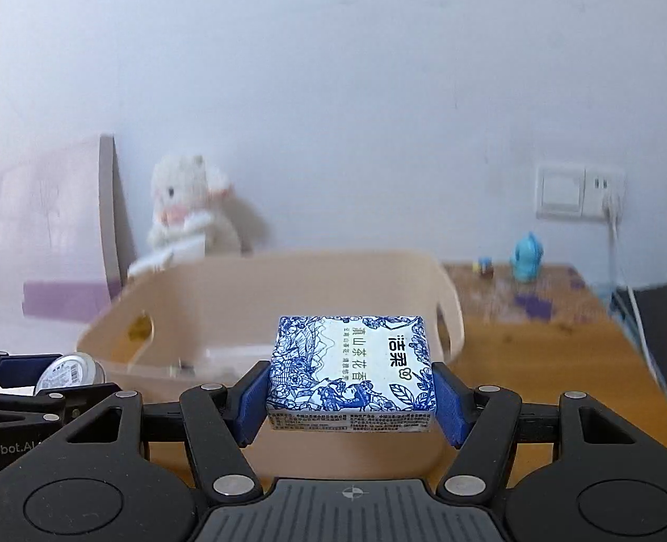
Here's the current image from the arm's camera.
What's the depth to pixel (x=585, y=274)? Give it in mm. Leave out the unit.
594
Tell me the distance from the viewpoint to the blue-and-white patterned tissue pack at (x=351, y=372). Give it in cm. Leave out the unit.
13.2
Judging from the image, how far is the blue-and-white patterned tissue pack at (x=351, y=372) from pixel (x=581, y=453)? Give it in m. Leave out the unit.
0.084
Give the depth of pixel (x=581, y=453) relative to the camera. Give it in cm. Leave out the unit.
5.8
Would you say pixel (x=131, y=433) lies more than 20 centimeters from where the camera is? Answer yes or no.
no
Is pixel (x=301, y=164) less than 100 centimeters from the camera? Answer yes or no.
yes
